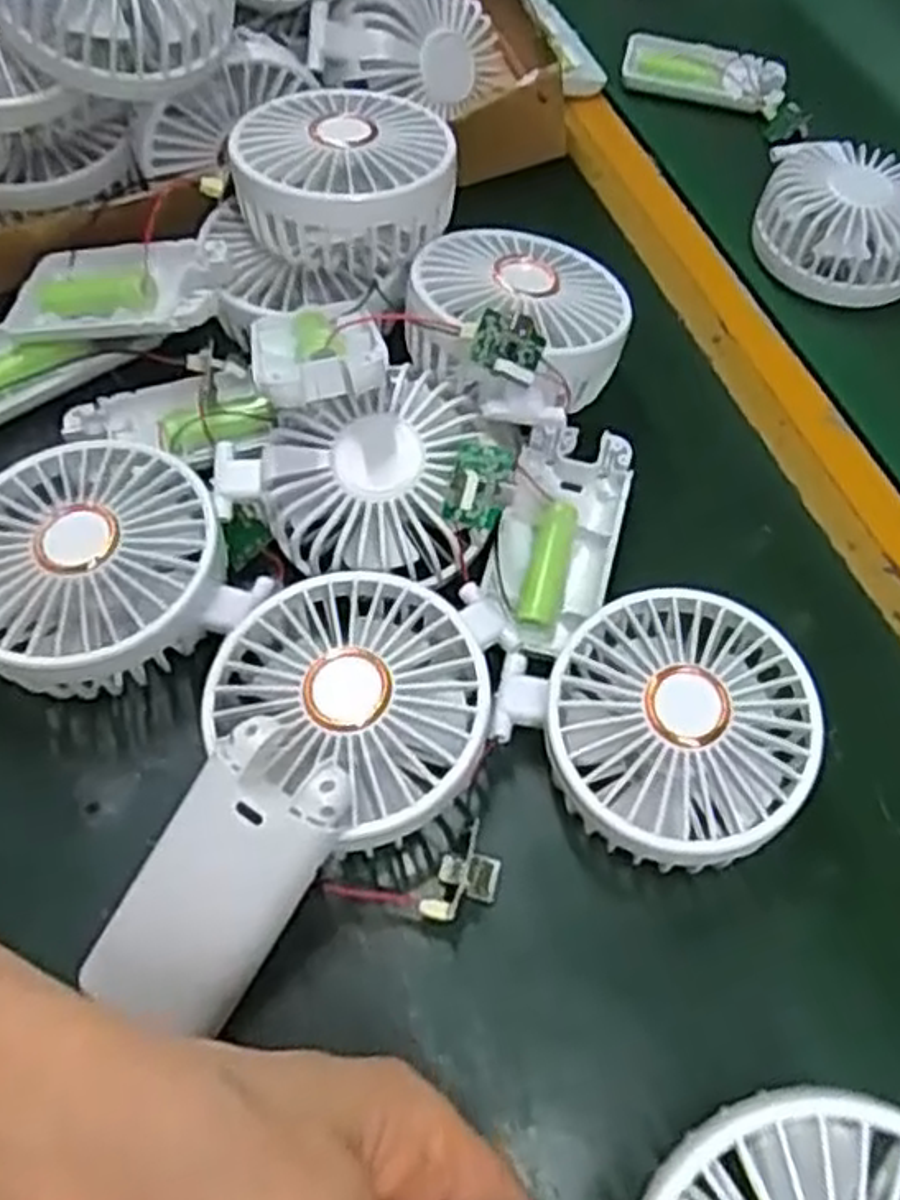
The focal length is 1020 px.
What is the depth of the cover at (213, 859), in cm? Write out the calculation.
Endpoints: (277, 724), (106, 1007)
Real span ≈ 9.5 cm
Span in pixels = √((277 − 106)² + (1007 − 724)²) = 331 px
Distance from the camera = focal length × real span ÷ span in pixels = 1020 × 9.5 ÷ 331 = 29.3 cm
